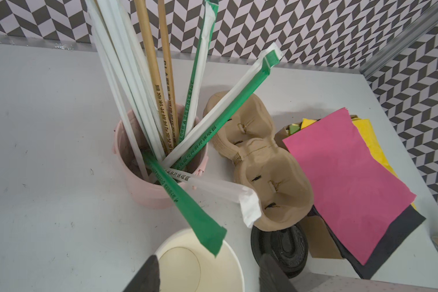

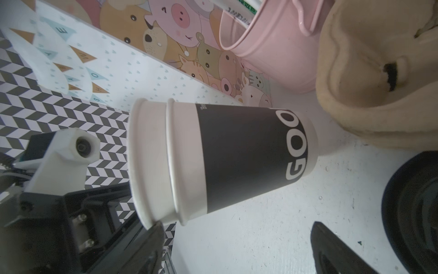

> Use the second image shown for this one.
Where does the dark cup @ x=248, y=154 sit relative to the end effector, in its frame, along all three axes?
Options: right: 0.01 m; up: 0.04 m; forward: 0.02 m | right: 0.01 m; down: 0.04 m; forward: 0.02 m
right: 0.01 m; up: 0.04 m; forward: 0.02 m
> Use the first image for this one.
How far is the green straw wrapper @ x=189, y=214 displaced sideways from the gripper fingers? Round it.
left: 0.01 m
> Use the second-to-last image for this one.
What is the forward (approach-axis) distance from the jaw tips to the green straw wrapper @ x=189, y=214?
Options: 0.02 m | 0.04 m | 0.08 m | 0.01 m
0.04 m
